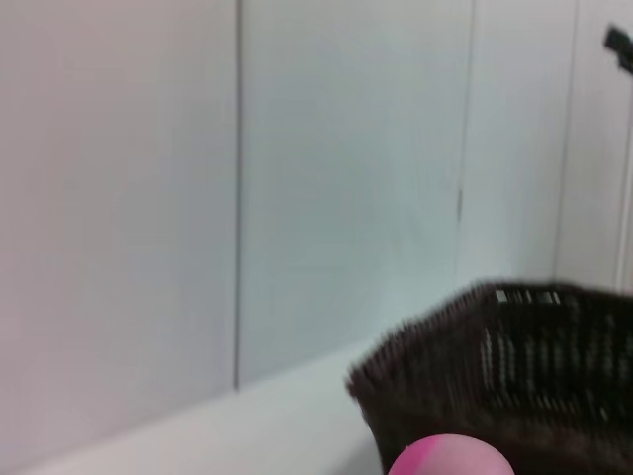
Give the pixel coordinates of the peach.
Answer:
(450,457)

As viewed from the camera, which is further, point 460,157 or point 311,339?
point 460,157

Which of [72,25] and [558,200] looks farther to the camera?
[558,200]

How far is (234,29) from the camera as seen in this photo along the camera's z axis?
0.454 meters

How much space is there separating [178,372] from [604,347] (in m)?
0.322

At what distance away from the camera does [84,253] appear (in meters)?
0.387

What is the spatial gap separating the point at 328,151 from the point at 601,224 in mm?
912

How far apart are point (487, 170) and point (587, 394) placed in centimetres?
40.8

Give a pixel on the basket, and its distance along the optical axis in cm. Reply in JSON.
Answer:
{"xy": [523, 365], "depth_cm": 47.7}

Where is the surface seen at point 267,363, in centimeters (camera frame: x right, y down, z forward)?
(-3.7, 10.8, 52.7)

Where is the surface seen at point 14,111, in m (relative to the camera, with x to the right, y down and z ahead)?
(-0.168, -0.073, 0.346)

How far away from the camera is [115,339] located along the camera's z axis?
1.346ft

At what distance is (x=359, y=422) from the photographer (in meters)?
0.458

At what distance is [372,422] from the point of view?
0.864 feet

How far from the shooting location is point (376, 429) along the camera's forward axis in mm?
264

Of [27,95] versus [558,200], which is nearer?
[27,95]

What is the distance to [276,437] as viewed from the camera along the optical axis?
427 millimetres

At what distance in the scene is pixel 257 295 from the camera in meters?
0.508

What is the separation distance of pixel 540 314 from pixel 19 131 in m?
0.389
